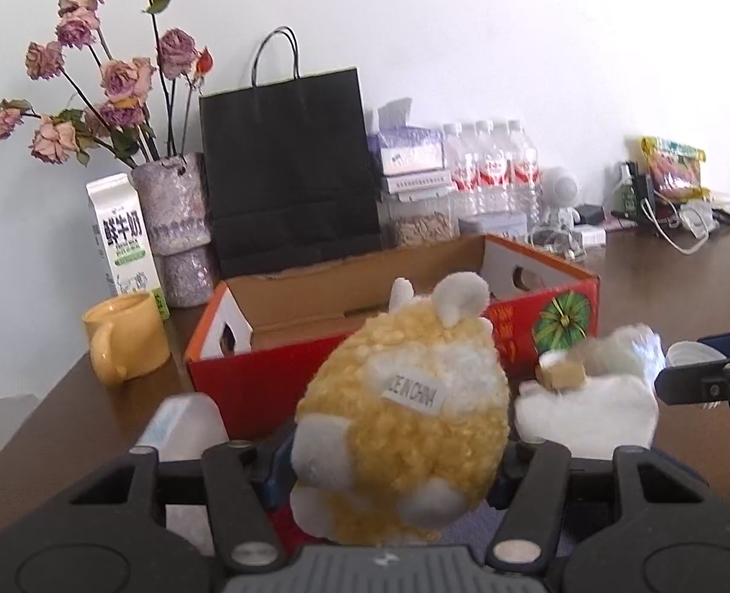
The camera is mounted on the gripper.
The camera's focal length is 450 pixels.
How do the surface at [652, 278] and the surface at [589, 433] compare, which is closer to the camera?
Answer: the surface at [589, 433]
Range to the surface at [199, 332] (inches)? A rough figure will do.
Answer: approximately 14 inches
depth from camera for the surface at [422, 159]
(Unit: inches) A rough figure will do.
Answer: approximately 26 inches
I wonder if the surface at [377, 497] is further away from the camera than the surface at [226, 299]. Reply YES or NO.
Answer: NO
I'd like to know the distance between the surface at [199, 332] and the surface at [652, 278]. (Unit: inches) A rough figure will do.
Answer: approximately 22 inches
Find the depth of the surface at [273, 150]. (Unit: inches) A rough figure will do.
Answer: approximately 26 inches
